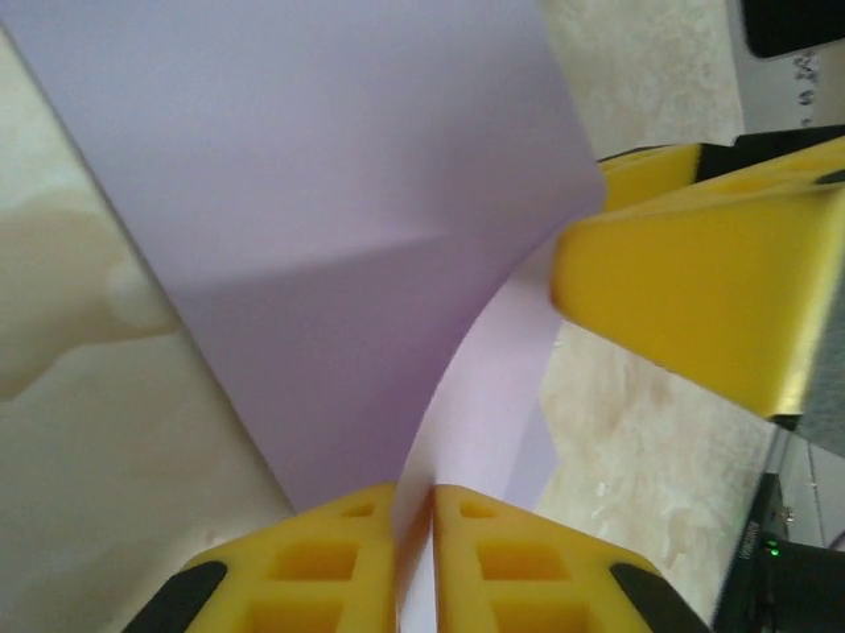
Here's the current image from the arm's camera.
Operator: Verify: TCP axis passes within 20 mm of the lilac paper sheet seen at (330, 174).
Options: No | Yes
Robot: No
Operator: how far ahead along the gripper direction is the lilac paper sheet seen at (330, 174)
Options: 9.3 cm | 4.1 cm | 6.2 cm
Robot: 6.2 cm
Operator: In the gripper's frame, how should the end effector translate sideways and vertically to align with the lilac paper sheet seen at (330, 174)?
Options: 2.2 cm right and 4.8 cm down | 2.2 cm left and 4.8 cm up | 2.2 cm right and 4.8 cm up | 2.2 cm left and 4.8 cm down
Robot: 2.2 cm left and 4.8 cm up
